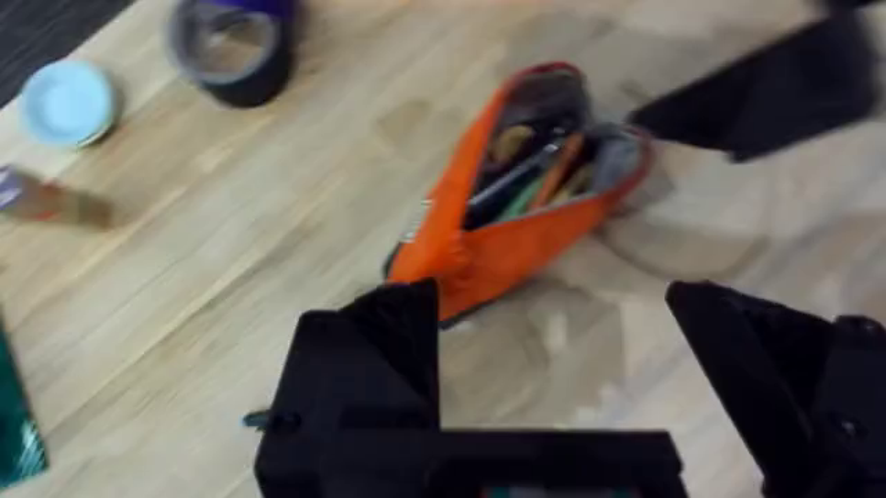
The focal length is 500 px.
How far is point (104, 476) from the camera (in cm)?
41.9
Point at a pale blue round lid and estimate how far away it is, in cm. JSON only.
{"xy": [69, 91], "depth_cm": 45.0}
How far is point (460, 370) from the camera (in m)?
0.417
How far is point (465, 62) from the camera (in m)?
0.452
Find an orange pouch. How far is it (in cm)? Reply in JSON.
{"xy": [478, 260], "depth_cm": 35.2}
